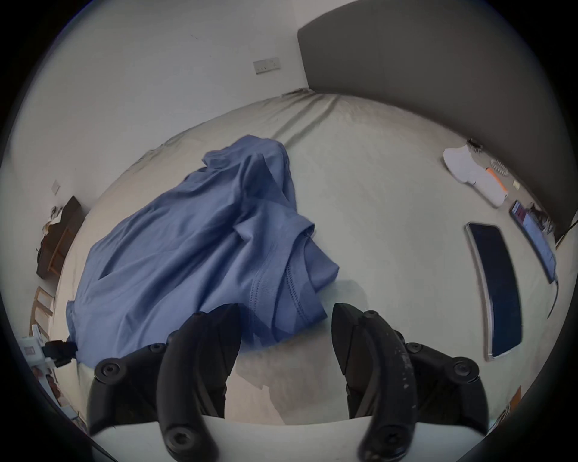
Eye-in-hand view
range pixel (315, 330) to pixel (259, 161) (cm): 19
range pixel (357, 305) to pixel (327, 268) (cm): 4
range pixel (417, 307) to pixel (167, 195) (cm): 40
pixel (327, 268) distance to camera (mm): 133
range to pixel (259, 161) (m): 0.20
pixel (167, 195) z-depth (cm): 27
